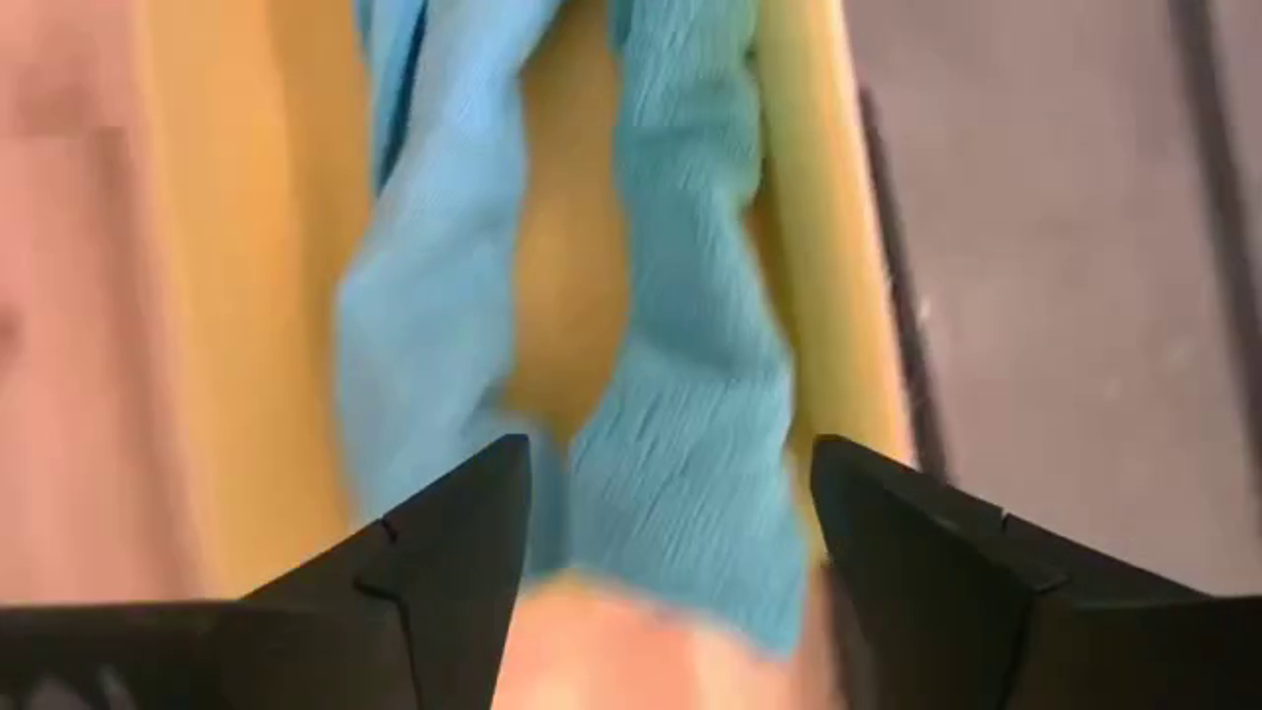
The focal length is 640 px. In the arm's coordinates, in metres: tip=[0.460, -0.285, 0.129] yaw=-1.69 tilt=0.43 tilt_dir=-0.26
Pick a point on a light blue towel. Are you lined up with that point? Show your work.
Light blue towel: at (667, 515)
Going straight down, the gripper lands at: (658, 439)
Offset right in the picture ≈ 0.001 m
Offset up in the picture ≈ -0.017 m
Picture right, in the arm's axes = (cos(yaw), sin(yaw)) = (cos(-1.69), sin(-1.69)) = (-0.119, -0.993)
Picture up, in the arm's axes = (-sin(yaw), cos(yaw)) = (0.993, -0.119)
Move = offset right * picture right + offset up * picture up = 0.001 * (-0.119, -0.993) + (-0.017) * (0.993, -0.119) = (-0.017, 0.001) m
New position = tip + move = (0.460, -0.285) + (-0.017, 0.001) = (0.443, -0.284) m
Length of the move = sqrt((-0.017)^2 + 0.001^2) = 0.017 m
Lined up (within 0.02 m)? 0.017 < 0.02, so yes
